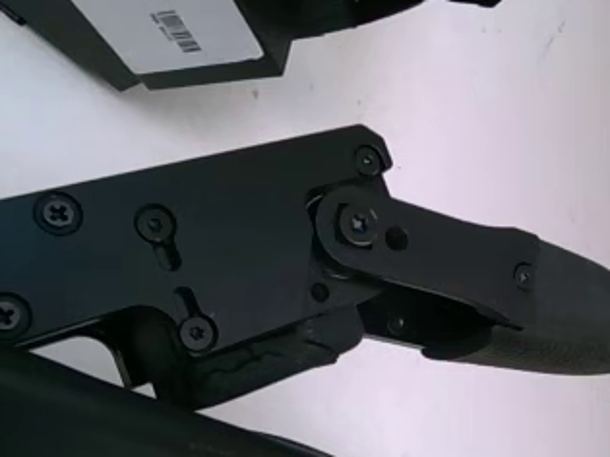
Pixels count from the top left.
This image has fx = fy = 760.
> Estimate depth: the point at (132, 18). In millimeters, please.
202 mm
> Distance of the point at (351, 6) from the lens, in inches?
8.7 in
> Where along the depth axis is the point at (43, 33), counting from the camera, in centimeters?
21.4 cm
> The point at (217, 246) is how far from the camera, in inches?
3.3 in
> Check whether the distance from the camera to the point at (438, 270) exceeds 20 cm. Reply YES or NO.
NO
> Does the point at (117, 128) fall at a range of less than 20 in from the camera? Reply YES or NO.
YES
